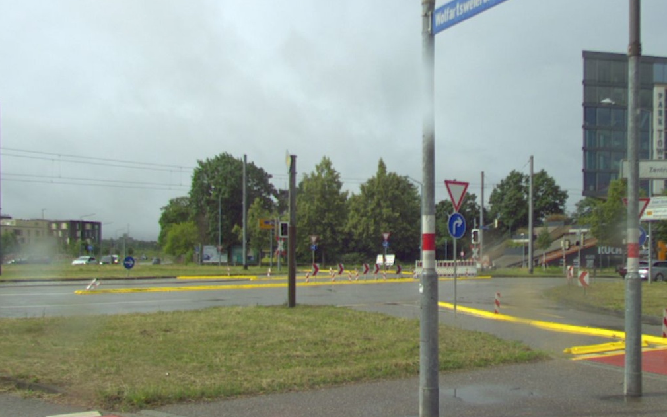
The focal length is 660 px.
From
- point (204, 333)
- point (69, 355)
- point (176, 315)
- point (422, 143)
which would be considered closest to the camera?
point (422, 143)

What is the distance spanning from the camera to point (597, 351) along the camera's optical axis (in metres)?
9.61

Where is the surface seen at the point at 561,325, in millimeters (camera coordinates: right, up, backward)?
(4671, -2327, -13210)

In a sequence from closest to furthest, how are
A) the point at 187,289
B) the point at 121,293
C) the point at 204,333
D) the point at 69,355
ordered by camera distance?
the point at 69,355, the point at 204,333, the point at 121,293, the point at 187,289

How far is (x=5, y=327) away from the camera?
37.5 feet

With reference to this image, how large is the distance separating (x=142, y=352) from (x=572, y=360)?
576 centimetres

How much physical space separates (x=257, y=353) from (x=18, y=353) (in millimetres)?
3030

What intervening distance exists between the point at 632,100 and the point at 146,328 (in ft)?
28.1

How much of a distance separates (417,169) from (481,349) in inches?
168

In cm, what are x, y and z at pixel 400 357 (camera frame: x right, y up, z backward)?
(87, -186, -832)

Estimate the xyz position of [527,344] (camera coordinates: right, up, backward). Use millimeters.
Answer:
(2837, -1929, -9426)

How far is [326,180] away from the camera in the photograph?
262 ft

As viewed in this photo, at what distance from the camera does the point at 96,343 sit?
30.7ft

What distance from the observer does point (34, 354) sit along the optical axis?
8423mm

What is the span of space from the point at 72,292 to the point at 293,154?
10.6 meters

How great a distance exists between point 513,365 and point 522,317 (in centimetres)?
747

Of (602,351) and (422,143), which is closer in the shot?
(422,143)

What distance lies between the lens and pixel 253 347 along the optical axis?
9.26 m

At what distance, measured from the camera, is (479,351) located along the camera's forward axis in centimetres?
875

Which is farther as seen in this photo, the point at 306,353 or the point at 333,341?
the point at 333,341

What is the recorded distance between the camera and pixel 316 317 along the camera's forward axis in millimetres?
12802

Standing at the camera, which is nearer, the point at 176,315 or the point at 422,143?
the point at 422,143

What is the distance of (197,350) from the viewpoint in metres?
8.89
